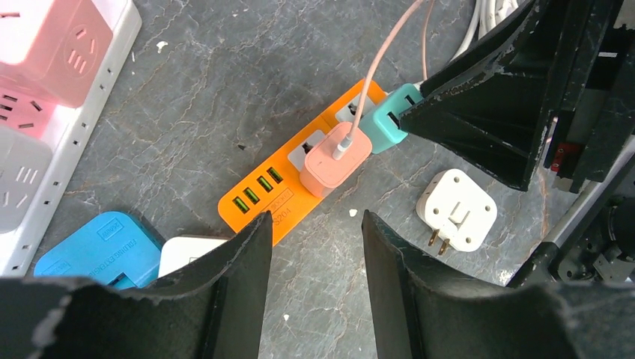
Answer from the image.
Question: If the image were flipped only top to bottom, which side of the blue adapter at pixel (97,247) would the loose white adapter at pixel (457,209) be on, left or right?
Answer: right

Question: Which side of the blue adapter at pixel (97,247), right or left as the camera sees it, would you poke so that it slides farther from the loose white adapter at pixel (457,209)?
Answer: right

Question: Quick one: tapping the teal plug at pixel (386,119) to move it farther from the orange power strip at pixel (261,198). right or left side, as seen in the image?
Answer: left

